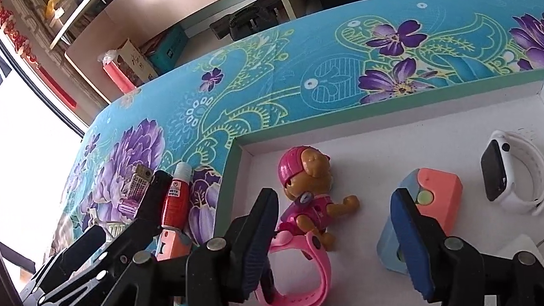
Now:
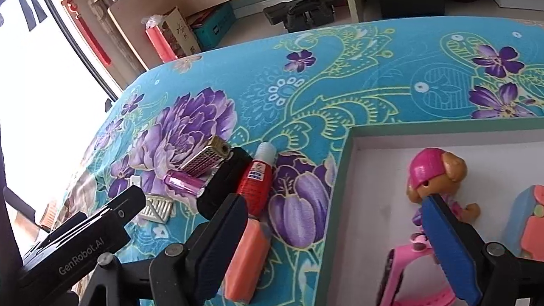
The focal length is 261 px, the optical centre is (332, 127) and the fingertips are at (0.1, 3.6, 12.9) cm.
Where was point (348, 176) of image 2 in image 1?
[237, 183]
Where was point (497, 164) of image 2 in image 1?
[385, 150]
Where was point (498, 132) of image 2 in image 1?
[385, 114]
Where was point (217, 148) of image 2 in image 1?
[141, 175]
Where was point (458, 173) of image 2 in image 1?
[314, 169]
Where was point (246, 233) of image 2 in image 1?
[166, 244]
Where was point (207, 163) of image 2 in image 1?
[140, 188]
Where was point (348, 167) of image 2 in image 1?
[237, 175]
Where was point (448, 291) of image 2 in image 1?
[321, 285]
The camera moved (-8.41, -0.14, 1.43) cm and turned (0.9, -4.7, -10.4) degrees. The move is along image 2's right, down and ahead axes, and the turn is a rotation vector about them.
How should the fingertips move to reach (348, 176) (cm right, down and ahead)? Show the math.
In image 1: (237, 183)
Lens distortion: too large to triangulate
Depth ≈ 20.3 cm
Right of the camera = (x - centre x) · depth / focal length = (348 - 332) · 20.3 / 261 = 1.2 cm
Down from the camera = (y - centre y) · depth / focal length = (176 - 127) · 20.3 / 261 = 3.8 cm
Offset = (right, down, depth) - fingertips = (1.2, 3.8, 20.3) - (0.1, 3.6, 12.9) = (1.1, 0.2, 7.4) cm
If I closed now, would that point be between the fingertips? no
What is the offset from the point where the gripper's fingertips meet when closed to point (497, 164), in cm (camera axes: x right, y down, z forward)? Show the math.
In image 1: (385, 150)
Lens distortion: too large to triangulate
Depth ≈ 18.3 cm
Right of the camera ≈ 13.7 cm
Down from the camera ≈ 3.1 cm
Offset = (right, down, depth) - fingertips = (13.7, 3.1, 18.3) - (0.1, 3.6, 12.9) = (13.6, -0.5, 5.4) cm
If I closed now, would that point be between the fingertips? no
